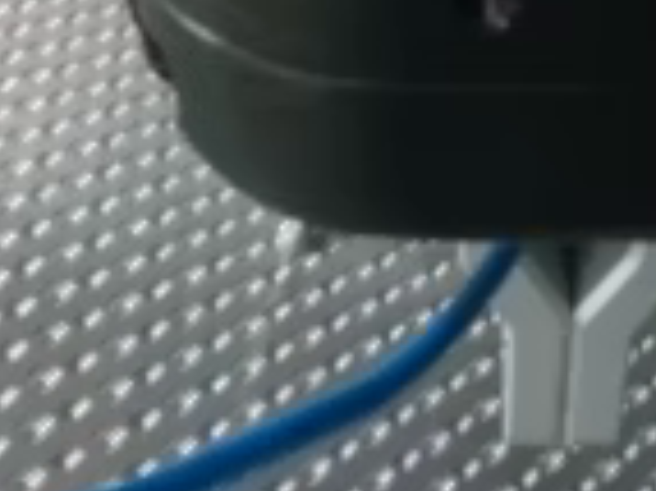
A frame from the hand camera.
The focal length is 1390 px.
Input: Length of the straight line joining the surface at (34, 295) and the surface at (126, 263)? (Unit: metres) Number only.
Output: 0.037
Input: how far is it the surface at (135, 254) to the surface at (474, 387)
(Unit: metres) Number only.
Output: 0.120
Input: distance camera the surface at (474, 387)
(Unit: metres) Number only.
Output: 0.459
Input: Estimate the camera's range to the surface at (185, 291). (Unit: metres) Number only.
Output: 0.460
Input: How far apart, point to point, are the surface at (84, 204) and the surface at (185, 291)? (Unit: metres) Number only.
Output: 0.051
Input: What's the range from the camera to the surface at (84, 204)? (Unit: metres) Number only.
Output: 0.484
